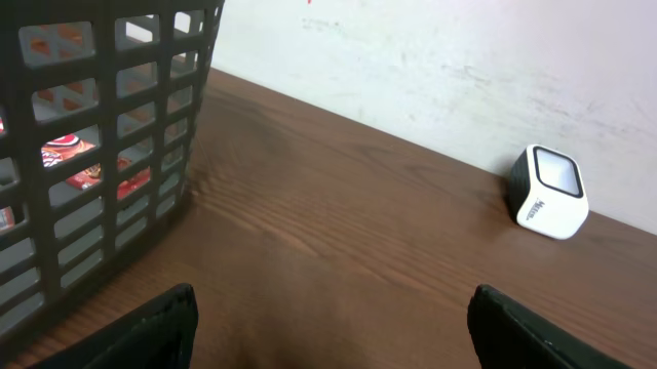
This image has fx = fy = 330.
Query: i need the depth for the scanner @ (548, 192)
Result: about 17.9in
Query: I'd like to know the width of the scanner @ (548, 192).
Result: about 4.9in
